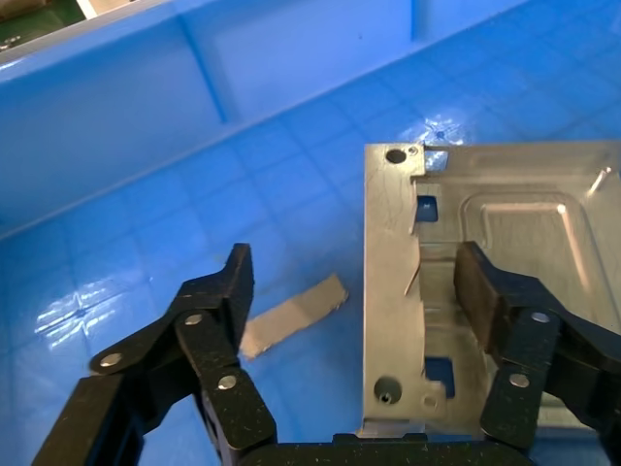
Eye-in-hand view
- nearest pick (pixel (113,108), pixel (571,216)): Pixel (571,216)
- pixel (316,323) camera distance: 18.4cm
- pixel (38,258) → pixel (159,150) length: 8.7cm
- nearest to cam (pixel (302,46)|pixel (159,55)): Pixel (159,55)
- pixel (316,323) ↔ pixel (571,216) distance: 12.4cm
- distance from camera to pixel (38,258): 23.2cm
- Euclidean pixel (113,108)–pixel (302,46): 10.8cm
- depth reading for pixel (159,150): 24.9cm
